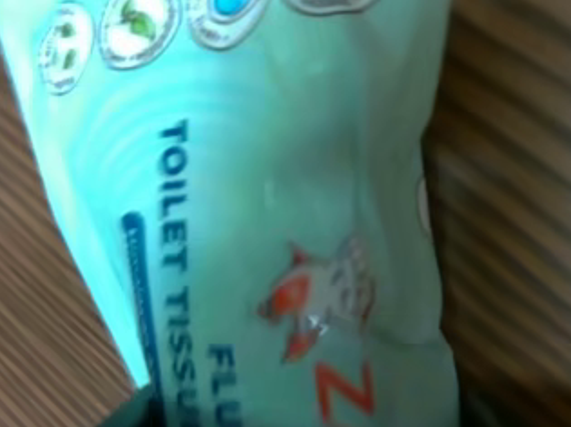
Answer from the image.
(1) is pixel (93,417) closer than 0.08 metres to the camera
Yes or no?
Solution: no
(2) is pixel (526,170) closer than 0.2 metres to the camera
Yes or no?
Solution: yes
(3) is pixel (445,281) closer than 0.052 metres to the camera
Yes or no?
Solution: no
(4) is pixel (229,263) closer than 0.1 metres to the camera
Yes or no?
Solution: yes
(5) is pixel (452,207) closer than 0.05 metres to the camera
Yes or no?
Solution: no
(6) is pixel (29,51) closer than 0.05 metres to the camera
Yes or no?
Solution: no
